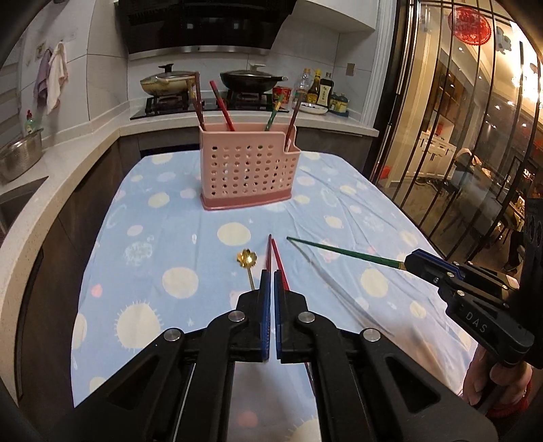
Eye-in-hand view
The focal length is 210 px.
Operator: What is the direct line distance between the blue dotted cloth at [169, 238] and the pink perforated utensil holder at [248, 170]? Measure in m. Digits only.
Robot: 0.174
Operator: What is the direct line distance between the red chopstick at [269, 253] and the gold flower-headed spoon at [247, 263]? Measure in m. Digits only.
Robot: 0.042
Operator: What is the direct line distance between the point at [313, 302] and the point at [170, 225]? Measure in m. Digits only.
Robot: 0.255
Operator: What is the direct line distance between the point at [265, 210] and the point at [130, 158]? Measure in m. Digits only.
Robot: 0.714
